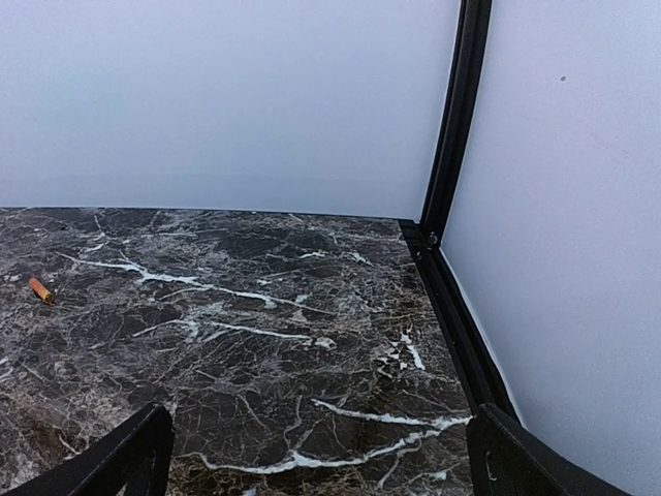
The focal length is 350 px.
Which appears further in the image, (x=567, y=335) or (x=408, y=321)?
(x=408, y=321)

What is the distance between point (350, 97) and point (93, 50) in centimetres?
35.2

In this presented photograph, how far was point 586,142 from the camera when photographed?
0.210 meters

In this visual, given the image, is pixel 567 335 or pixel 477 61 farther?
pixel 477 61

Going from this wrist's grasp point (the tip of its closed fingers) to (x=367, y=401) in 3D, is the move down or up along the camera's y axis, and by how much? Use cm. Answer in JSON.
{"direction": "down", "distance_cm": 5.5}

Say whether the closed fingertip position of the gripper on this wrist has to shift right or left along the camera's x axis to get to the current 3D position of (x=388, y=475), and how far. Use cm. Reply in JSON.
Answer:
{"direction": "right", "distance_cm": 4.1}

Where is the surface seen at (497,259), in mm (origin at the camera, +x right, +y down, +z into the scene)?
(186, 11, 342)

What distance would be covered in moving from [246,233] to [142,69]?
0.842ft

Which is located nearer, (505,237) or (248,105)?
(505,237)

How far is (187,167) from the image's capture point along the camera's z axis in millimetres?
450

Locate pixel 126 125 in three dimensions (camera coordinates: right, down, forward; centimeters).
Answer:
(-26.3, -16.7, 41.1)

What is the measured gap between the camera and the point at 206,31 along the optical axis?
1.178 ft

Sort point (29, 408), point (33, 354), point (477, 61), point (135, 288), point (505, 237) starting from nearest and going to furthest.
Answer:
point (29, 408) → point (33, 354) → point (135, 288) → point (505, 237) → point (477, 61)

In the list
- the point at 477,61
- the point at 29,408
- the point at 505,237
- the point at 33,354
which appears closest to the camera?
the point at 29,408

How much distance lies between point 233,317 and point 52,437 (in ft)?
0.584

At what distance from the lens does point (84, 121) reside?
39.9 centimetres

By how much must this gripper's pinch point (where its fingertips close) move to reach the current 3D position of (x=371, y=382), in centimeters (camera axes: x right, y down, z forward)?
(3.7, 4.6, 15.3)

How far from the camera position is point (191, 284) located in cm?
32.2

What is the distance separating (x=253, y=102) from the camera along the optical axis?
41.3cm

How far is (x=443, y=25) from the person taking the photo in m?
0.364

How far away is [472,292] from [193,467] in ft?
1.124

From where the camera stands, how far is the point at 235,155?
0.447 meters

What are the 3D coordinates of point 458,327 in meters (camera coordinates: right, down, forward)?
(0.134, 0.076, 0.324)

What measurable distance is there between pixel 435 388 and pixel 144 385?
0.707ft

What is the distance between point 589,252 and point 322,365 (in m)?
0.219

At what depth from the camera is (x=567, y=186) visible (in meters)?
0.235

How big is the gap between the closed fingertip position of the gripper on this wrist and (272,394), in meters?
0.151
